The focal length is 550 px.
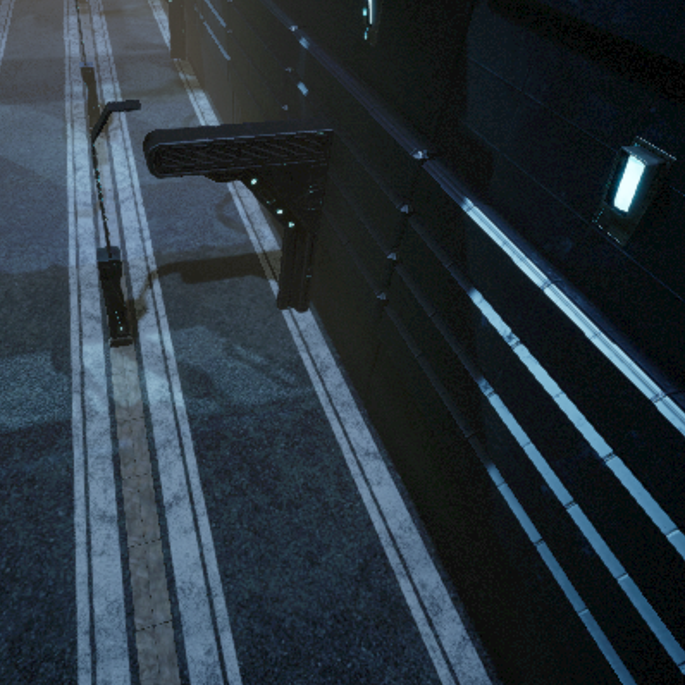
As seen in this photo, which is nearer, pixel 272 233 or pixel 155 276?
pixel 155 276

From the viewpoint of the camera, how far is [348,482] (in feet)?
36.0

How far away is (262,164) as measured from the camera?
10.3m

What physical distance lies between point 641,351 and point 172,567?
7.61 m

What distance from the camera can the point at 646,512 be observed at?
19.0ft

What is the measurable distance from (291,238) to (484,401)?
6138mm

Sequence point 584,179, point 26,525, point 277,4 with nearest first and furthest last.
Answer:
1. point 584,179
2. point 26,525
3. point 277,4

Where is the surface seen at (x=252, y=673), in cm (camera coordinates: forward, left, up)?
(868, 139, -471)

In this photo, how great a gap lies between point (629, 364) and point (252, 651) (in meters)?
6.77

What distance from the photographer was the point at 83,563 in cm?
912

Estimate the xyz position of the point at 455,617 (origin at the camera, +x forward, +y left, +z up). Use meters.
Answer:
(9.79, -1.66, -4.21)

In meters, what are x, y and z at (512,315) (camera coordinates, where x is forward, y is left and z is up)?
(6.83, -1.93, 0.37)

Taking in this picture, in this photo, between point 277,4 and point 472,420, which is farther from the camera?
point 277,4

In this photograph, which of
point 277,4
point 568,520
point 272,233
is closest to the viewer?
point 568,520

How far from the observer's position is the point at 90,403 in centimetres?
1106

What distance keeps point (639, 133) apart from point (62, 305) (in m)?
12.2

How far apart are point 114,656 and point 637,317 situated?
826 cm

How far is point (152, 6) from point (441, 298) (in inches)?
1255

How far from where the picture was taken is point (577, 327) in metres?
5.96

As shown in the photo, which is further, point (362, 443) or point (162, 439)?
point (362, 443)

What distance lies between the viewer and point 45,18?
26325mm

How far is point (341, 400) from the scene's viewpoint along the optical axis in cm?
1222

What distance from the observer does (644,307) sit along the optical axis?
5469 mm
